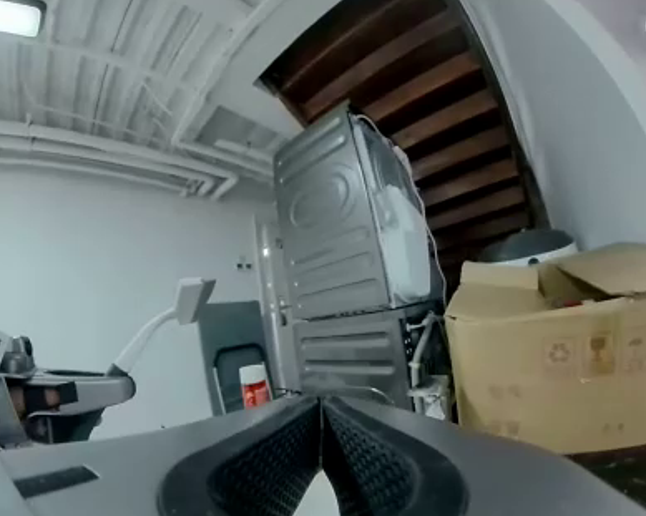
Tell me the distance from the viewpoint to the spot at (276, 53).
[A] 64 centimeters
[B] 124 centimeters
Answer: [B]
I'd like the distance from the camera to the spot at (523, 105).
[A] 126 centimeters
[B] 276 centimeters
[C] 605 centimeters
[D] 58 centimeters
Answer: [A]
What distance is the spot at (497, 87) from the camera at?
[A] 54 centimeters
[B] 121 centimeters
[C] 81 centimeters
Answer: [B]
Estimate the camera's range to the spot at (238, 155).
[A] 348 centimeters
[B] 200 centimeters
Answer: [B]
Now determine: the spot at (218, 272) or the spot at (499, 380), which is farther from the camera?
[A] the spot at (499, 380)
[B] the spot at (218, 272)
Answer: [B]
Tell me how far into the scene the spot at (286, 258) sits, measured from the camera.
[A] 110 centimeters
[B] 234 centimeters
Answer: [A]
